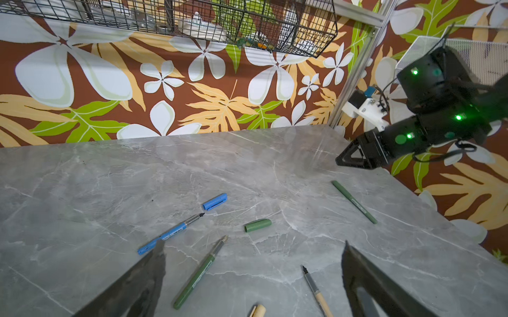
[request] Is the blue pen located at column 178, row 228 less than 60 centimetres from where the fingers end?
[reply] Yes.
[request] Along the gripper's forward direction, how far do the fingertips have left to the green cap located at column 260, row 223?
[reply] 20.7 centimetres.
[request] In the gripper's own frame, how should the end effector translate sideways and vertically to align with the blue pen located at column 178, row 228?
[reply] Left: 13.6 centimetres, down: 17.1 centimetres.
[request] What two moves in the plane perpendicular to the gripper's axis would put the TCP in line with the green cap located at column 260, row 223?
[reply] Right: 1.5 centimetres, down: 19.4 centimetres.
